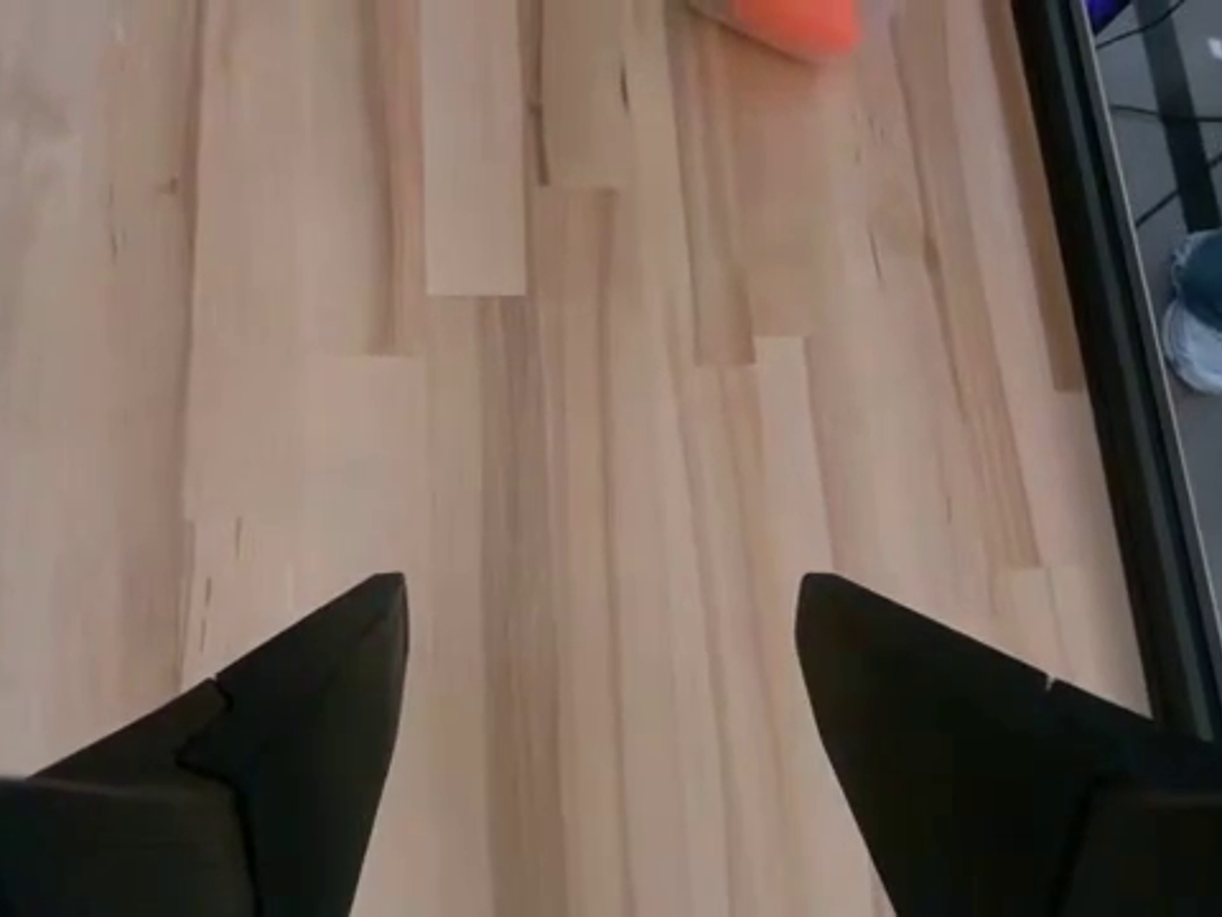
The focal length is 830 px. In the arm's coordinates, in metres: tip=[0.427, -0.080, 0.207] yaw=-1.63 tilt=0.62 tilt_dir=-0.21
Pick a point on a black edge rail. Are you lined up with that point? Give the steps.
Black edge rail: at (1174, 622)
Spot straight below the gripper: (506, 657)
Error right in the image ≈ 0.271 m
Error up in the image ≈ 0.014 m
Image right, in the arm's axes = (cos(yaw), sin(yaw)) = (cos(-1.63), sin(-1.63)) = (-0.059, -0.998)
Image up, in the arm's axes = (-sin(yaw), cos(yaw)) = (0.998, -0.059)
Move = error right × image right + error up × image up = 0.271 × (-0.059, -0.998) + 0.014 × (0.998, -0.059) = (-0.002, -0.271) m
Target = tip + move = (0.427, -0.080) + (-0.002, -0.271) = (0.425, -0.351) m
Distance to move = √((-0.002)² + (-0.271)²) = 0.271 m
Lined up (within 0.02 m)? 0.271 ≥ 0.02, so no
